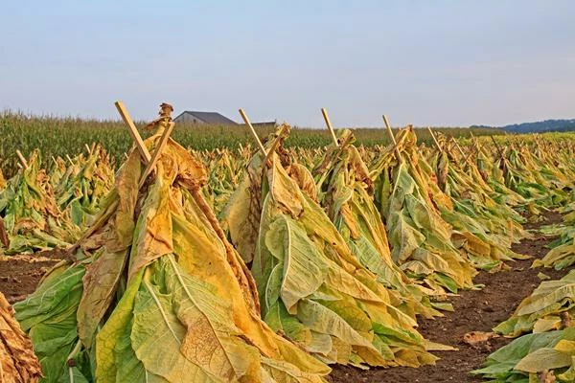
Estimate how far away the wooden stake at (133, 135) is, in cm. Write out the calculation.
Edge pixels: (116, 101), (149, 161)
Real size ≈ 34.9 cm
Size in the image = √((149 − 116)² + (161 − 101)²) = 68 px
Focal length ≈ 740 px
Distance from the camera = focal length × real size ÷ size in the image = 740 × 34.9 ÷ 68 = 379.8 cm
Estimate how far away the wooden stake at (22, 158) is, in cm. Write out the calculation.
Edge pixels: (16, 149), (27, 168)
Real size ≈ 32.4 cm
Size in the image = √((27 − 16)² + (168 − 149)²) = 22 px
Distance from the camera = focal length × real size ÷ size in the image = 740 × 32.4 ÷ 22 = 1089.8 cm
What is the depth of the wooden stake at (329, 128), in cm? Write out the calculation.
Edge pixels: (322, 107), (337, 146)
Real size ≈ 41.3 cm
Size in the image = √((337 − 322)² + (146 − 107)²) = 42 px
Distance from the camera = focal length × real size ÷ size in the image = 740 × 41.3 ÷ 42 = 727.7 cm
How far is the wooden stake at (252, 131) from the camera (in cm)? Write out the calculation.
Edge pixels: (239, 108), (266, 156)
Real size ≈ 42.7 cm
Size in the image = √((266 − 239)² + (156 − 108)²) = 55 px
Distance from the camera = focal length × real size ÷ size in the image = 740 × 42.7 ÷ 55 = 574.5 cm
